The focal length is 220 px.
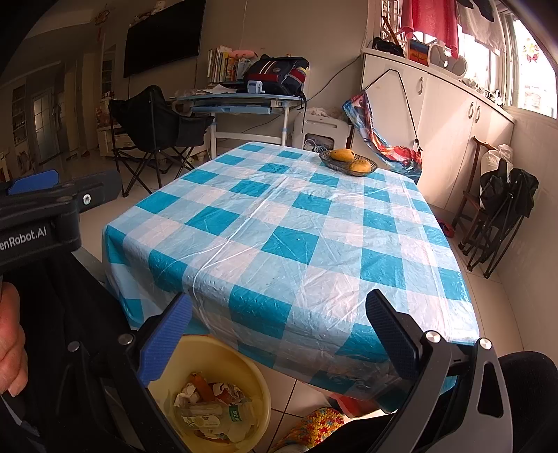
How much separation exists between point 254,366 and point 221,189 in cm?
28.2

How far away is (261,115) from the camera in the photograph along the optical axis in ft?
4.804

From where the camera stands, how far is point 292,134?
52.66 inches

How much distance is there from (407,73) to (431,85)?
0.169 m

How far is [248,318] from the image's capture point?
0.187 m

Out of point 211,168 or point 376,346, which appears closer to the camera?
point 376,346

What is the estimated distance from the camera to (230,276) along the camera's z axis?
7.69 inches

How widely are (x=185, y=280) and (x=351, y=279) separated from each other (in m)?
0.165

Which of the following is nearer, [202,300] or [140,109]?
[202,300]

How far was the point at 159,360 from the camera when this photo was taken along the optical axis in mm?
64

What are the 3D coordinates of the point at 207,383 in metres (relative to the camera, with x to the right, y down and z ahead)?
(-0.164, 0.346, 0.385)

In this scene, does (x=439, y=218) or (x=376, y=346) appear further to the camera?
(x=439, y=218)

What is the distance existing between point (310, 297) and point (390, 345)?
4.28 inches

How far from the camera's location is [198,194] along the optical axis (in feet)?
1.060

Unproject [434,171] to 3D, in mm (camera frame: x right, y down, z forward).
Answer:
(1025, -407, 1099)

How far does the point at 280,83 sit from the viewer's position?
95.9cm

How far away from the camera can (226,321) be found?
0.209 metres

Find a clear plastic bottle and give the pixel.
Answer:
(223, 416)
